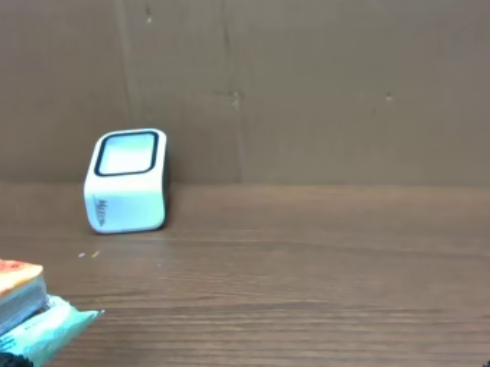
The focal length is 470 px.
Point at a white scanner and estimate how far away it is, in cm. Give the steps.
Position in the image: (129, 179)
Opposite edges: (84, 181), (166, 181)
Size in the image = 166 − 84 = 82 px
Physical size ≈ 9.5 cm
Depth = focal length × physical size / size in the image = 470 × 9.5 / 82 = 54.5 cm
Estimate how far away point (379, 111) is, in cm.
58.0
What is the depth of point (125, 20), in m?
0.597
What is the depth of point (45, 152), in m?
0.712
